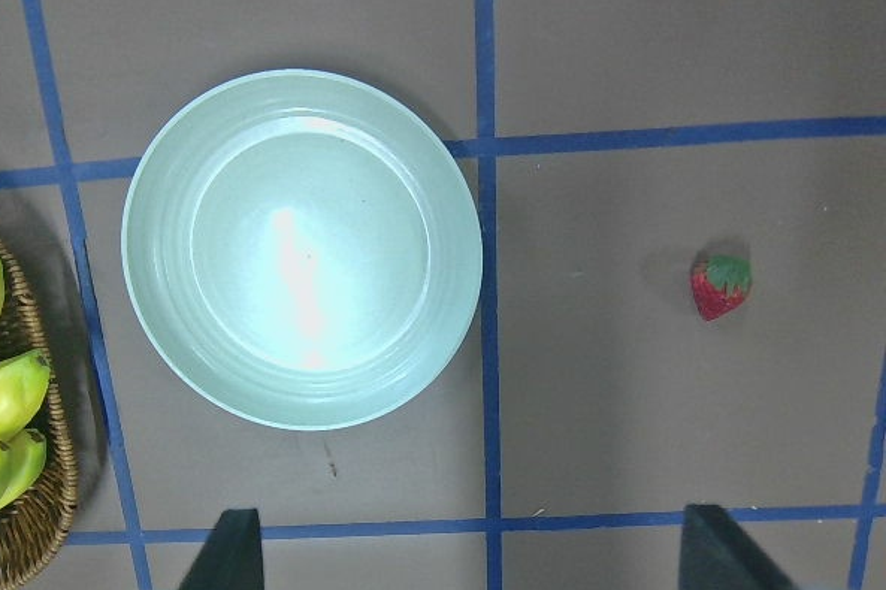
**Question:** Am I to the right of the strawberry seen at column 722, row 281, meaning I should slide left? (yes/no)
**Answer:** no

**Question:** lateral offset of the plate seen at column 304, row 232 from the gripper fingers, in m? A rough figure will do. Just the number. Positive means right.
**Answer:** -0.08

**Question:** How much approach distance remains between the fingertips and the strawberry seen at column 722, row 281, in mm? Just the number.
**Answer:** 232

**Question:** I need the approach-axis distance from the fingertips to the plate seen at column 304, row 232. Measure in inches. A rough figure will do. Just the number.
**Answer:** 10

